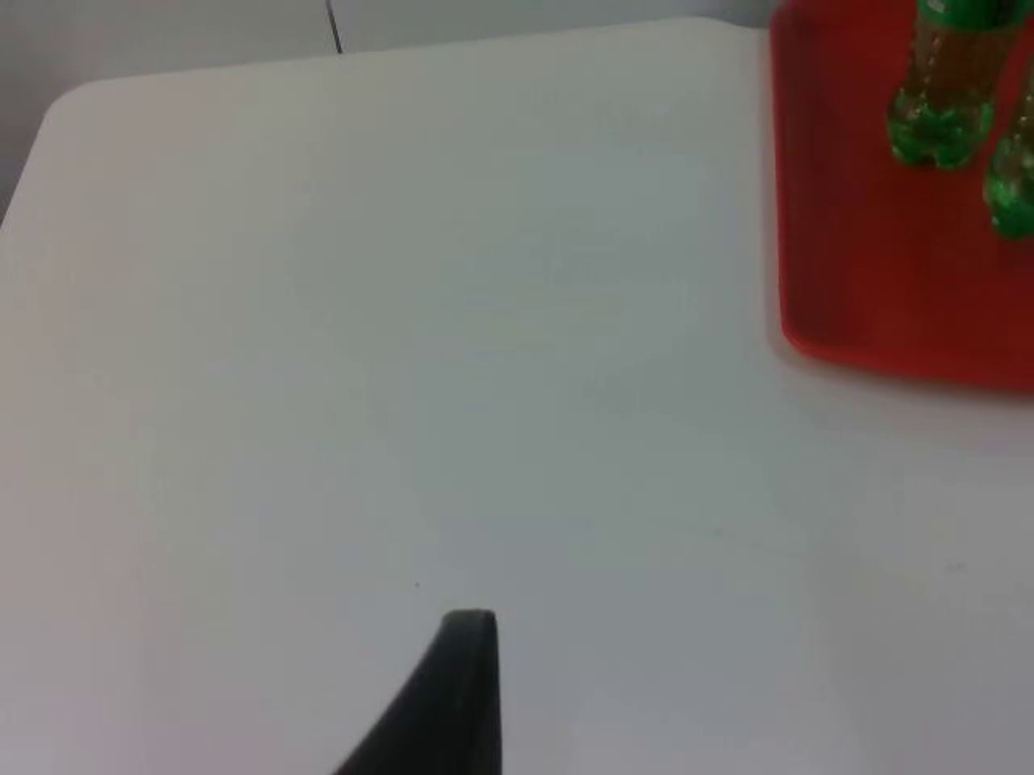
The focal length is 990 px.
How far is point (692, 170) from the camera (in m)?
0.62
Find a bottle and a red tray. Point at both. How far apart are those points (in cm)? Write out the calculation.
Bottle: pixel (942, 105), depth ≈ 57.4 cm
Red tray: pixel (899, 281), depth ≈ 54.8 cm
Difference across the image ≈ 11.0 cm
Depth difference = 57.4 - 54.8 = 2.6 cm
Total distance = √(difference across the image² + depth difference²) = √(11.0² + 2.6²) = 11.3 cm
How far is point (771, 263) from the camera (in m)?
0.57
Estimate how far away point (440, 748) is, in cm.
8.4
